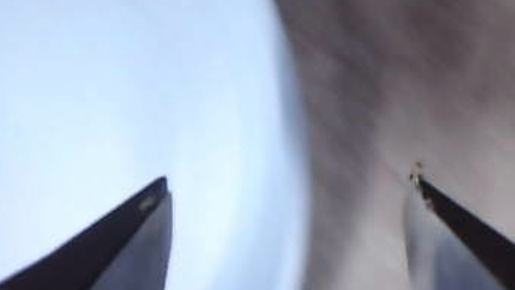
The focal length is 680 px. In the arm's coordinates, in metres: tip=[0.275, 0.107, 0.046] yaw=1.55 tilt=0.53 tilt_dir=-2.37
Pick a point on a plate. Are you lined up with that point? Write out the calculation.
Plate: at (42, 32)
Going straight down, the gripper lands at: (347, 166)
Error right in the image ≈ -0.094 m
Error up in the image ≈ 0.033 m
Image right, in the arm's axes = (cos(yaw), sin(yaw)) = (cos(1.55), sin(1.55)) = (0.021, 1.000)
Image up, in the arm's axes = (-sin(yaw), cos(yaw)) = (-1.000, 0.021)
Move = error right × image right + error up × image up = -0.094 × (0.021, 1.000) + 0.033 × (-1.000, 0.021) = (-0.035, -0.093) m
Target = tip + move = (0.275, 0.107) + (-0.035, -0.093) = (0.240, 0.014) m
Distance to move = √((-0.035)² + (-0.093)²) = 0.099 m
Lined up (within 0.02 m)? 0.099 ≥ 0.02, so no
